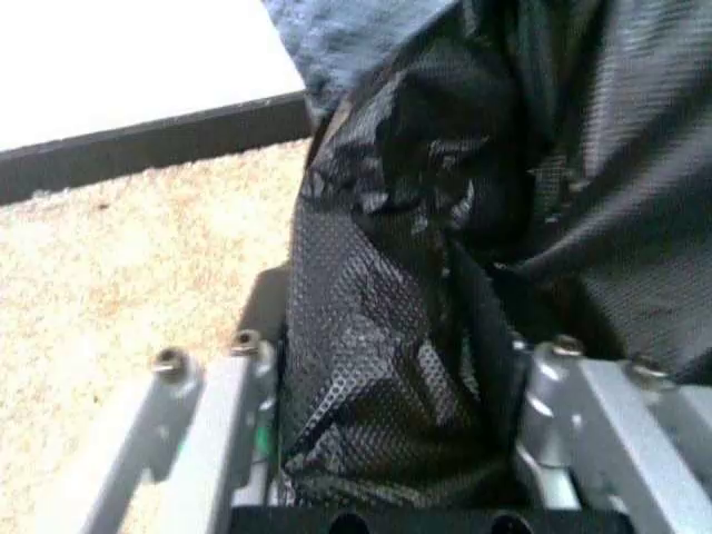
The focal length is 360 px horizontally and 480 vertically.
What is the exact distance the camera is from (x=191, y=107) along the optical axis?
0.40 m

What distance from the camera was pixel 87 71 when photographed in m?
0.35

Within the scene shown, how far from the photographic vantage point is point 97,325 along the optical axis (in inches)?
13.72

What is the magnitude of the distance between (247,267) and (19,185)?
26.5 cm

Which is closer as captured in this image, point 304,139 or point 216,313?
point 216,313

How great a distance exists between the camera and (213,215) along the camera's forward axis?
0.40 m

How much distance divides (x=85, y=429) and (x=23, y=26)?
0.882 feet

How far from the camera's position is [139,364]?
1.092 ft

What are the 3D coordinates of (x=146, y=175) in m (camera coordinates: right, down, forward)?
(-0.242, -0.083, 0.417)

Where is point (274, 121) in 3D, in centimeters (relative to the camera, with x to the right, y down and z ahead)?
(-9.5, -13.3, 43.0)

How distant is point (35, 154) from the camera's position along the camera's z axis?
382 millimetres

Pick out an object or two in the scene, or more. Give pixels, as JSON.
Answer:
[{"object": "garbage bag", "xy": [389, 334]}]

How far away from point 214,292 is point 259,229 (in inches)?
2.77

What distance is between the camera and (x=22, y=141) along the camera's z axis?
1.226 ft

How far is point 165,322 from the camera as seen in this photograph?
1.152 ft

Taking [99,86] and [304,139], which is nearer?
[99,86]

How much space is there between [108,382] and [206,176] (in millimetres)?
192
